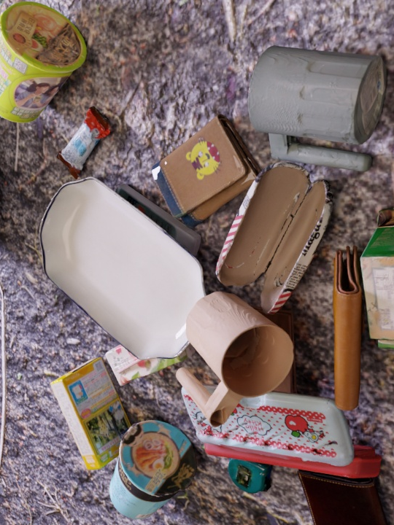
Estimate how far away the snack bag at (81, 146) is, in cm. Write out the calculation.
Edge pixels: (104, 115), (66, 167)
Physical size ≈ 8.5 cm
Apparent size = √((104 - 66)² + (167 - 115)²) = 64 px
Focal length ≈ 670 px
Distance = focal length × physical size / apparent size = 670 × 8.5 / 64 = 89.0 cm
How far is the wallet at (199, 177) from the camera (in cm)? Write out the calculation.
Edge pixels: (165, 201), (244, 143)
Physical size ≈ 11.3 cm
Apparent size = √((244 - 165)² + (201 - 143)²) = 98 px
Distance = focal length × physical size / apparent size = 670 × 11.3 / 98 = 77.3 cm
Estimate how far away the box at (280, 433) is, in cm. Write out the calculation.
Edge pixels: (189, 418), (372, 448)
Physical size ≈ 20.9 cm
Apparent size = √((372 - 189)² + (448 - 418)²) = 185 px
Distance = focal length × physical size / apparent size = 670 × 20.9 / 185 = 75.7 cm
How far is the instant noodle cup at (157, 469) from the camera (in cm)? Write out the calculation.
Edge pixels: (146, 420), (146, 517)
Physical size ≈ 13.6 cm
Apparent size = 517 - 420 = 97 px
Distance = focal length × physical size / apparent size = 670 × 13.6 / 97 = 93.9 cm
